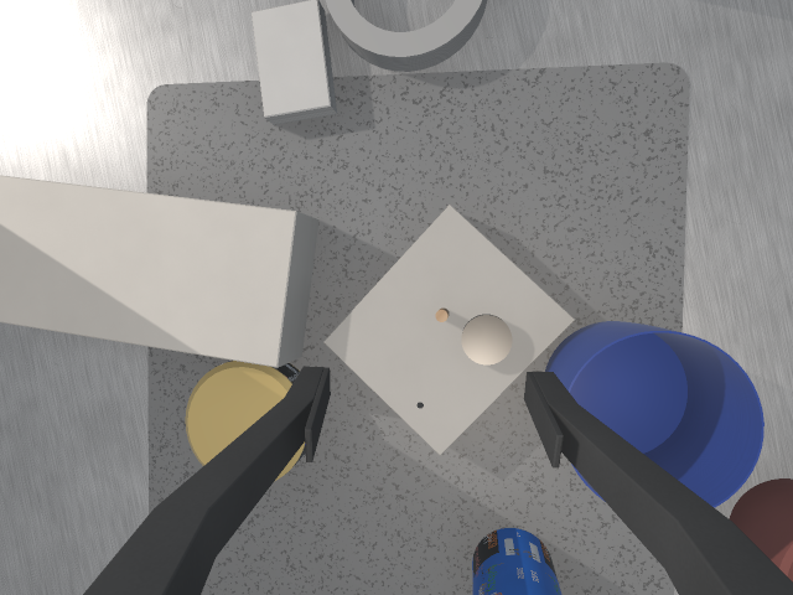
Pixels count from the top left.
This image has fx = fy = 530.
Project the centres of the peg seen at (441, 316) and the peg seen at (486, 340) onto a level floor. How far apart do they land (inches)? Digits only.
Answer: 1.2
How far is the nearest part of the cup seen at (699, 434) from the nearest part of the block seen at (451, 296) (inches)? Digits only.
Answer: 0.3
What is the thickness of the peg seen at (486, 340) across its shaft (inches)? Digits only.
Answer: 1.2
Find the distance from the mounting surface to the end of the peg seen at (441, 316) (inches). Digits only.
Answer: 0.8
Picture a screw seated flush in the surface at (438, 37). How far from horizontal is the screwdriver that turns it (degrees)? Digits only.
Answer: 89
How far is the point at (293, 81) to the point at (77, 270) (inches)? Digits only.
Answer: 7.4
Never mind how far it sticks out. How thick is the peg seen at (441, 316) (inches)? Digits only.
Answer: 0.3
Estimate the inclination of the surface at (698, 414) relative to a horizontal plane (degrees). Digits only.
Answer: 88
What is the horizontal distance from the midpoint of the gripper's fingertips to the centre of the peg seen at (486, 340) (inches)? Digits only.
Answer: 1.0
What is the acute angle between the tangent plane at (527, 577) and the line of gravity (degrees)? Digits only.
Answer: 0
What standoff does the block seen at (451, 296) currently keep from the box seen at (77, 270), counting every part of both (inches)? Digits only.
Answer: 0.8
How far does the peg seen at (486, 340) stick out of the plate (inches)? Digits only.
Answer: 0.3
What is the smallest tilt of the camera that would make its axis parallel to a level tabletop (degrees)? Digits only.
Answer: 82
